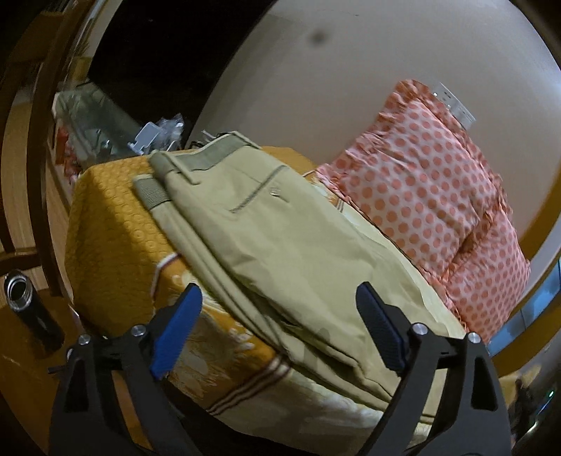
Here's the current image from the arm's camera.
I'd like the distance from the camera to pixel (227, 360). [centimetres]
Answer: 13.0 centimeters
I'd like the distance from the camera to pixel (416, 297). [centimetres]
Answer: 30.1 centimeters
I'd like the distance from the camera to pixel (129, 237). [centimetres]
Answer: 12.8 centimeters
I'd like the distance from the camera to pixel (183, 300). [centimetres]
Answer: 8.9 centimeters
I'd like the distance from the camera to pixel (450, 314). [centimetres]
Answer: 43.6 centimeters
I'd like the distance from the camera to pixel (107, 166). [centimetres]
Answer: 14.7 centimeters
